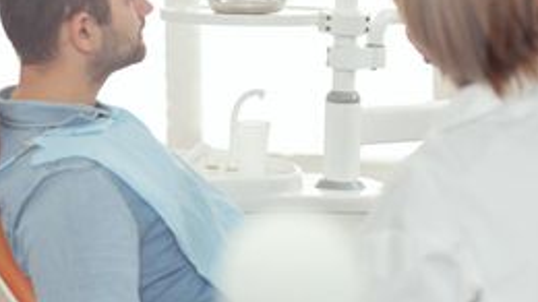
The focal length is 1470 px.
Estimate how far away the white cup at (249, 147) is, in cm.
284.4
